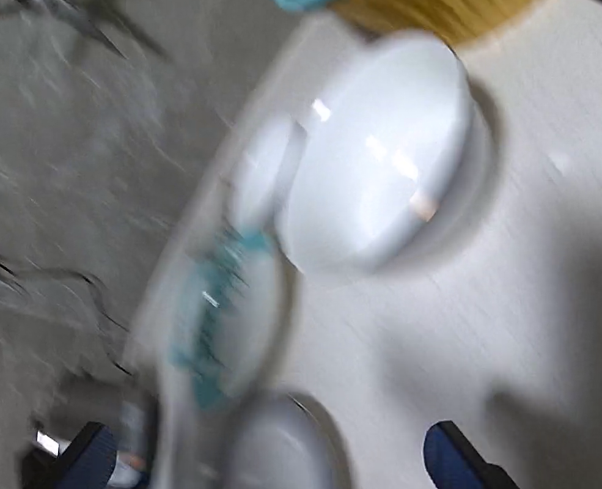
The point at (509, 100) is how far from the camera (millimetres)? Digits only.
200
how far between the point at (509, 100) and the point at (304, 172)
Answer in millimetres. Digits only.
156
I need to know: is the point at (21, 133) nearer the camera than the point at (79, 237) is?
Yep.
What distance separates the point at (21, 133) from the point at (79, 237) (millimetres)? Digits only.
250
